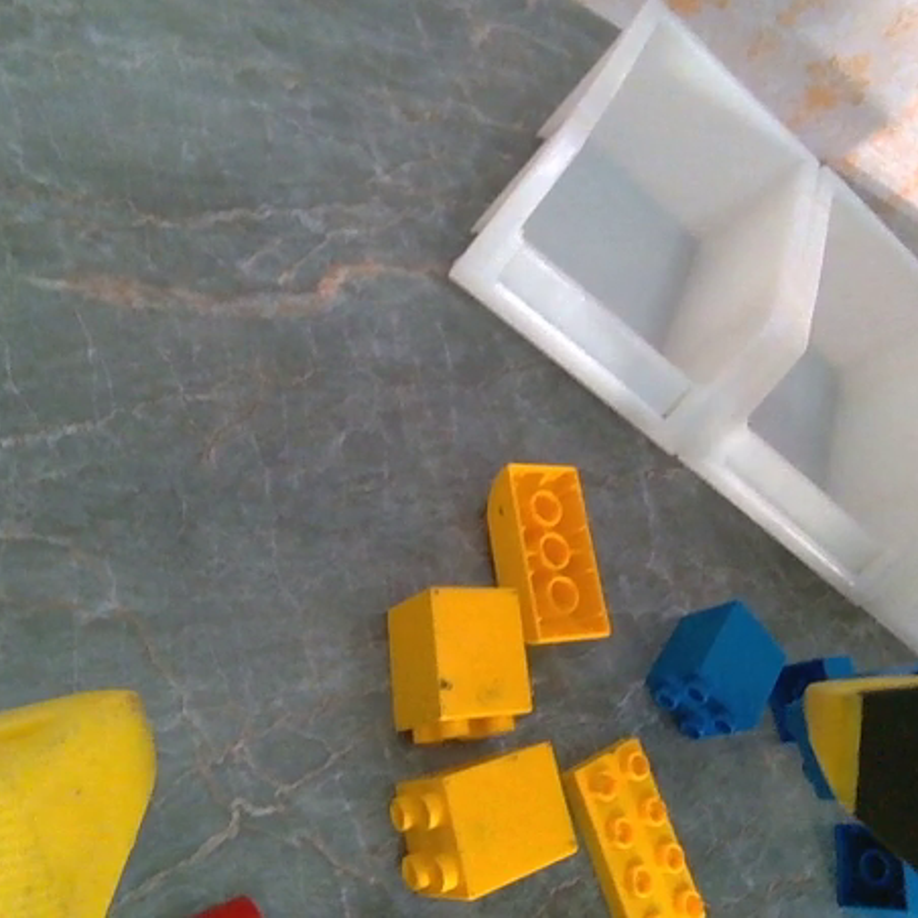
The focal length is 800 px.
| the white translucent tray seen at [760, 299] approach depth from the gripper tips (cm) | 26.4 |
| the white translucent tray seen at [760, 299] sideways distance from gripper (cm; positive means right) | +9.5 |
